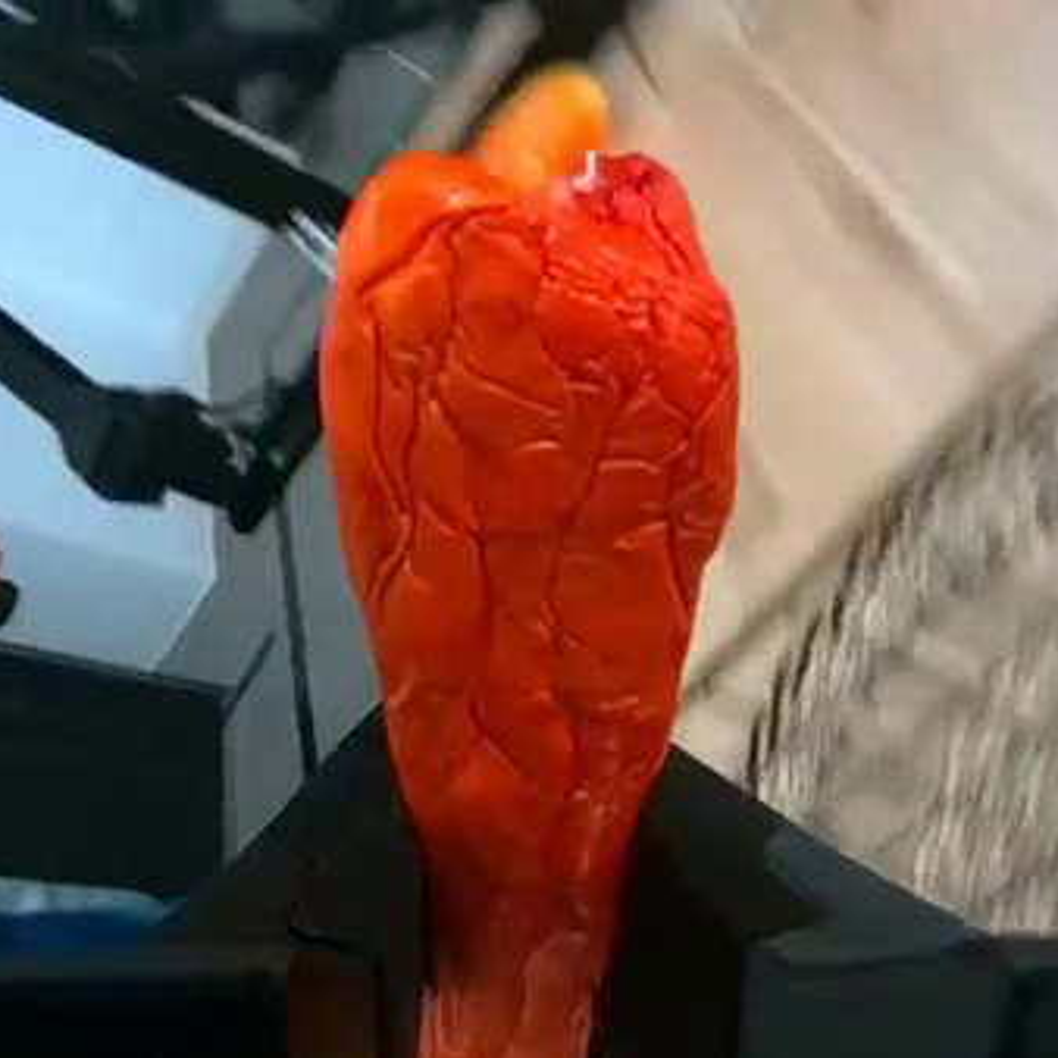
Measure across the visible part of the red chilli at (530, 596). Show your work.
True span ≈ 2.4 cm
Edge pixels: (358, 596), (696, 596)
Apparent span = 696 − 358 = 338 px
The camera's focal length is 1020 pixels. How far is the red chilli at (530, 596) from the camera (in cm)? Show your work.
Depth = focal length × true span ÷ apparent span = 1020 × 2.4 ÷ 338 = 7.2 cm
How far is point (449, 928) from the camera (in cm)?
8.0
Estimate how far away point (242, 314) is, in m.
3.618
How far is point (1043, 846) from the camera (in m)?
0.289
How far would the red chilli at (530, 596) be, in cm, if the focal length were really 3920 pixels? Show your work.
Depth = focal length × true span ÷ apparent span = 3920 × 2.4 ÷ 338 = 27.8 cm
